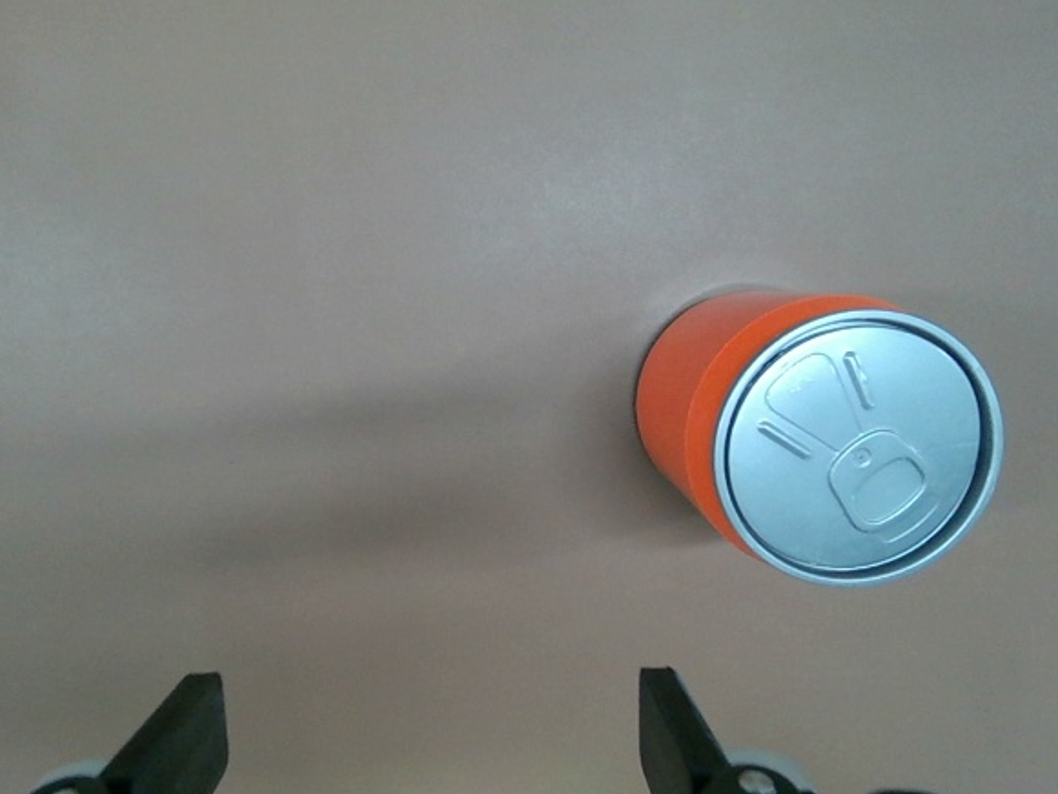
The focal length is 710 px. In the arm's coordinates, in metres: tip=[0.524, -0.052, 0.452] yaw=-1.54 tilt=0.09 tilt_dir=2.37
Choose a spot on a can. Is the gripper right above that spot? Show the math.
Can: pixel (829, 428)
Spot straight below the gripper: (495, 400)
Offset right in the picture: about 0.201 m
Offset up in the picture: about 0.009 m (as if seen from straight overhead; perspective puts the point's pixel below the landing spot)
Picture right, in the arm's axes = (cos(yaw), sin(yaw)) = (cos(-1.54), sin(-1.54)) = (0.031, -1.000)
Picture up, in the arm's axes = (-sin(yaw), cos(yaw)) = (1.000, 0.031)
Move = offset right * picture right + offset up * picture up = 0.201 * (0.031, -1.000) + 0.009 * (1.000, 0.031) = (0.015, -0.201) m
Goal = tip + move = (0.524, -0.052) + (0.015, -0.201) = (0.539, -0.253) m
Distance to move = sqrt(0.015^2 + (-0.201)^2) = 0.202 m
Lined up (within 0.02 m)? 0.202 >= 0.02, so no
